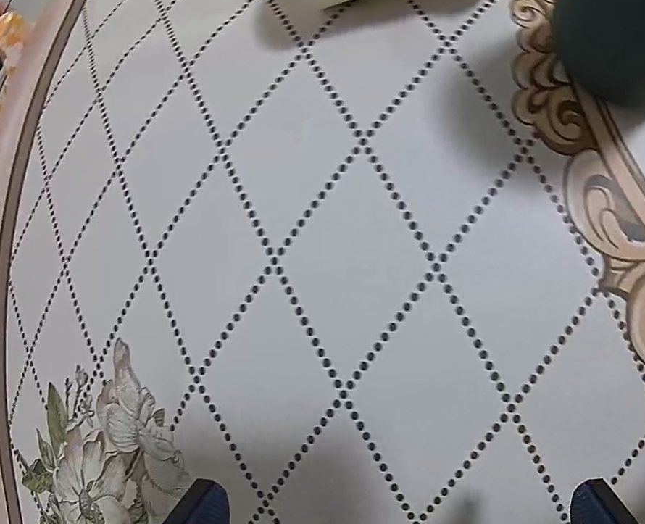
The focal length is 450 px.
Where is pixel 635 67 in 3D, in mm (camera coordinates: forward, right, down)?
(134, 118, -87)

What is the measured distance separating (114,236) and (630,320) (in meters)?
0.264

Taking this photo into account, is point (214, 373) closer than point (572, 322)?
No

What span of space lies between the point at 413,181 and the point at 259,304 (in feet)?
0.287

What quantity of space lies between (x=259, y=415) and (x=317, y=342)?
0.043 m

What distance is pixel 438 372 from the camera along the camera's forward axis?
173mm

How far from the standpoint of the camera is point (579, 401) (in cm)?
15.4

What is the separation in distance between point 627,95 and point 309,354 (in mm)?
187

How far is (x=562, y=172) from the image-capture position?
0.574 feet

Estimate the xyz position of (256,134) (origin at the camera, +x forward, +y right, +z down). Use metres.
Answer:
(0.220, -0.035, -0.066)

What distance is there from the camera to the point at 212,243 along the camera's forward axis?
21.5 centimetres

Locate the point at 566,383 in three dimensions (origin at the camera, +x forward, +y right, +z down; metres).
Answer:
(0.158, 0.100, 0.047)

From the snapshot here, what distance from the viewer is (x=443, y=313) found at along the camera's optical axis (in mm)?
178

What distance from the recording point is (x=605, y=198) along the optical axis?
0.549ft

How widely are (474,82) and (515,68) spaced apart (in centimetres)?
2.2

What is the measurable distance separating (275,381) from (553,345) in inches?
4.77

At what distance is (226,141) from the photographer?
0.224 m

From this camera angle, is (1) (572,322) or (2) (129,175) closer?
(1) (572,322)

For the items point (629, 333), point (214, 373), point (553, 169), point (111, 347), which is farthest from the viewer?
point (111, 347)

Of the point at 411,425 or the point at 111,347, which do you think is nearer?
the point at 411,425

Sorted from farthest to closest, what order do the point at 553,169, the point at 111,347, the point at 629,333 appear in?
the point at 111,347 > the point at 553,169 > the point at 629,333

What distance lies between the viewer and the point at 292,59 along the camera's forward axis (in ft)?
0.735

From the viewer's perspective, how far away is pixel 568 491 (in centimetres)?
14.7
